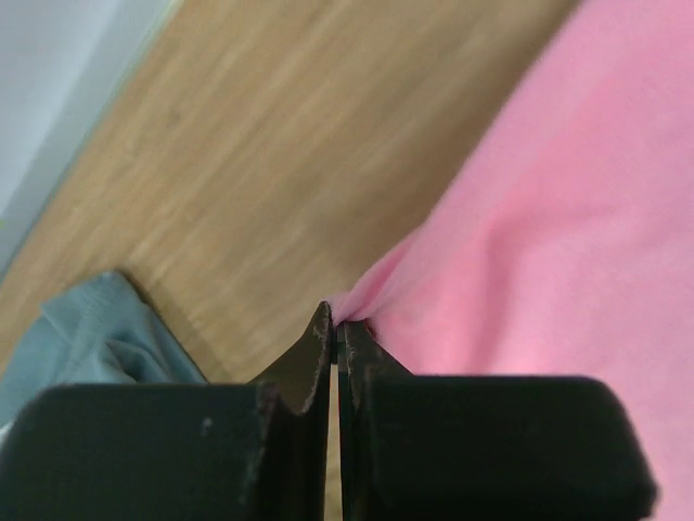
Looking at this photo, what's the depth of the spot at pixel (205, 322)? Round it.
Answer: about 22 cm
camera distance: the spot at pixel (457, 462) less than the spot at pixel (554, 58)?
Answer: yes
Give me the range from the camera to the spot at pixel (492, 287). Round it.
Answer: about 15 cm
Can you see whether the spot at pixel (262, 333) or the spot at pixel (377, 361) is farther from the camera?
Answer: the spot at pixel (262, 333)
